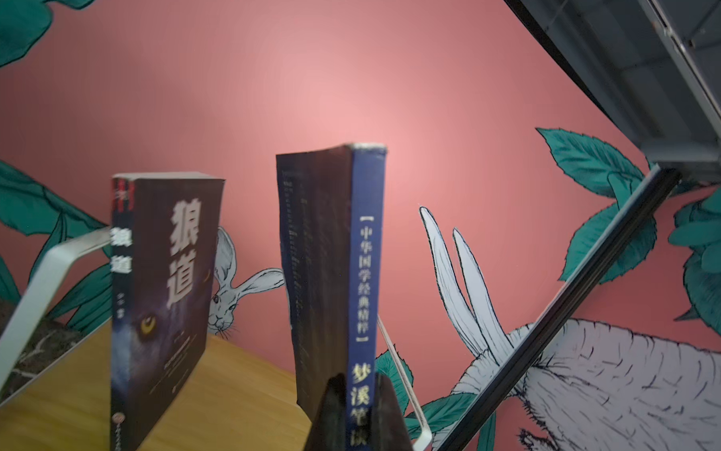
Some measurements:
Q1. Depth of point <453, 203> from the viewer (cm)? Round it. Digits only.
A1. 60

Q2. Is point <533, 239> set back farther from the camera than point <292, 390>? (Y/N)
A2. Y

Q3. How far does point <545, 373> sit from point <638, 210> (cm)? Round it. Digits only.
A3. 42

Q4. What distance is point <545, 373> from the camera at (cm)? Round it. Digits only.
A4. 64

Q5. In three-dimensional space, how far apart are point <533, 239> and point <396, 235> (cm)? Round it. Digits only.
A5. 34

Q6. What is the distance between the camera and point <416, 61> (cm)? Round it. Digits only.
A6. 53

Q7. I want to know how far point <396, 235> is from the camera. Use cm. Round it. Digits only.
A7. 59

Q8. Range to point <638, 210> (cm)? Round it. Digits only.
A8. 65

